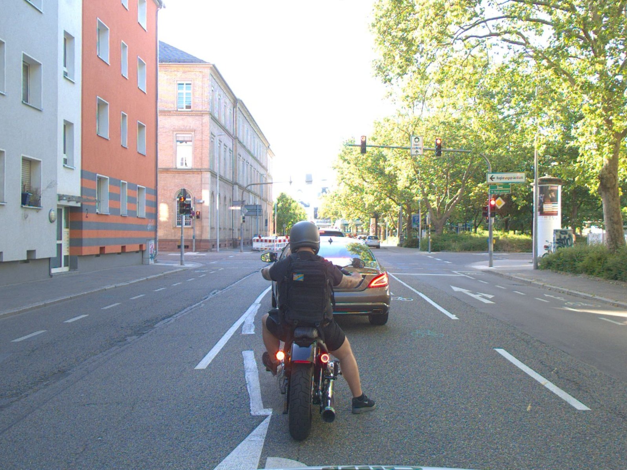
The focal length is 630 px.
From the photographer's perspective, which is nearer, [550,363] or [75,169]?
[550,363]

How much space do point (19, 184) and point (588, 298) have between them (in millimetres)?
15433

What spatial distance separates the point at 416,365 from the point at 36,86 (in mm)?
15957

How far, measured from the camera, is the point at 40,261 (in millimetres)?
19262

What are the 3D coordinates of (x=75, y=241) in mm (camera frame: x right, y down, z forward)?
(-8207, 203, 22204)

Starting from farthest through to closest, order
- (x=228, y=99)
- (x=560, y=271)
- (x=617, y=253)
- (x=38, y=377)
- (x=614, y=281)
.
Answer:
(x=228, y=99) → (x=560, y=271) → (x=617, y=253) → (x=614, y=281) → (x=38, y=377)

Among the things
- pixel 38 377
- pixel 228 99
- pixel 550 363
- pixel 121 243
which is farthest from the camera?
pixel 228 99

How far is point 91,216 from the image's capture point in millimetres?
22884

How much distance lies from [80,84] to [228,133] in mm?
35663

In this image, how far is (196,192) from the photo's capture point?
48.5 meters

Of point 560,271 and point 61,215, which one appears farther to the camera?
point 560,271

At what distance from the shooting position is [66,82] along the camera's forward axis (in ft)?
68.4

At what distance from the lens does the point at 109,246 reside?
81.5ft

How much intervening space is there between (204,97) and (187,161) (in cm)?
766

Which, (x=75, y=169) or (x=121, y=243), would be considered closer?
(x=75, y=169)

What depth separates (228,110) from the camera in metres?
57.4

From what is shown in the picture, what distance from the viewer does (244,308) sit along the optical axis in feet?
42.9

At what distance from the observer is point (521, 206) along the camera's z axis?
62041 mm

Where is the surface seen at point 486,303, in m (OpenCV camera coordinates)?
(3.91, 1.47, 14.11)

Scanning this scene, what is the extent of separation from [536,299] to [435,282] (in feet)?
15.7

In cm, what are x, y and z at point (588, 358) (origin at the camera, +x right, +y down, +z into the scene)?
(352, 151, 798)

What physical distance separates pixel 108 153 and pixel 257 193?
55082 mm

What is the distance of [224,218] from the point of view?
5542 cm
